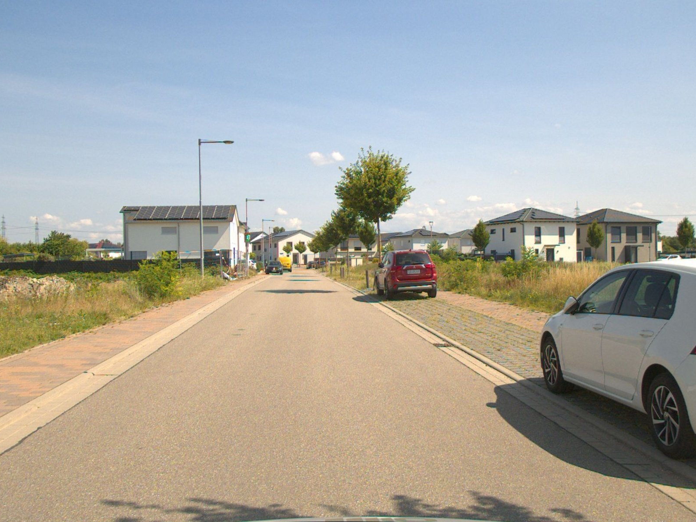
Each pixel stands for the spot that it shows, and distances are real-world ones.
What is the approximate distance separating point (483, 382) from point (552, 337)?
1.08m

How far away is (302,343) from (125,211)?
71.8 metres

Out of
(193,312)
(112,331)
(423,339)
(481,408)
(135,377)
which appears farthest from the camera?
(193,312)

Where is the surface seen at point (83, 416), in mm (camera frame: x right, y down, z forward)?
(-2544, 1426, 6744)

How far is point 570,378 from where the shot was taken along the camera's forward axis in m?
7.71

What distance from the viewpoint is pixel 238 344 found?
41.1ft

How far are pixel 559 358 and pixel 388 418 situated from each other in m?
2.42

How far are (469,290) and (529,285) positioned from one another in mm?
4351

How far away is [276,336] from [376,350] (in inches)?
106

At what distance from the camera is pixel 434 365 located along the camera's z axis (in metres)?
10.1

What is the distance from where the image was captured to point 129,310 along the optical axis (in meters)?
18.4

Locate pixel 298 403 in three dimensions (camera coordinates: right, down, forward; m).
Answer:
(-0.53, 1.43, 7.40)

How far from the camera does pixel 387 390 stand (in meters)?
8.24

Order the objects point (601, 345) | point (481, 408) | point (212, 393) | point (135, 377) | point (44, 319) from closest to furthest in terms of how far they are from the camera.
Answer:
point (601, 345)
point (481, 408)
point (212, 393)
point (135, 377)
point (44, 319)

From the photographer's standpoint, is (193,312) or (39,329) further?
(193,312)

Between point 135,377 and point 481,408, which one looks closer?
point 481,408

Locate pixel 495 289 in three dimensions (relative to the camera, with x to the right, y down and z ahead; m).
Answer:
(4.87, 0.91, 23.27)

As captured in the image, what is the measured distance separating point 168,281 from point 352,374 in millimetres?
16005

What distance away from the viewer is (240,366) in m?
9.93

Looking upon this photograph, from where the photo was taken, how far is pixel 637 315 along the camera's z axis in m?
6.23

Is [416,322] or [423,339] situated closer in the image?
[423,339]

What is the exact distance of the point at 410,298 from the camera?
81.4 ft

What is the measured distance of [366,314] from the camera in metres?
19.1
